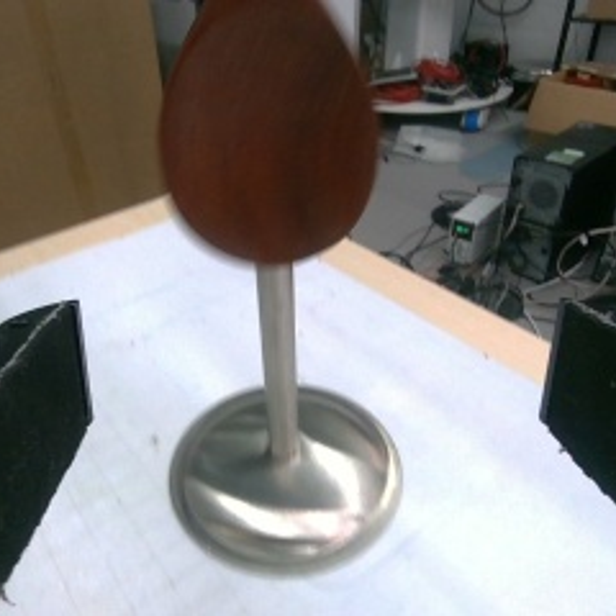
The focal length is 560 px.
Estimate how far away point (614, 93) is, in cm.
226.1
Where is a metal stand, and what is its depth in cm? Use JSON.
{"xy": [286, 473], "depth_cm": 35.2}
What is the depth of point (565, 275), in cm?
167.1
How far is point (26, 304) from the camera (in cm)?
54.9
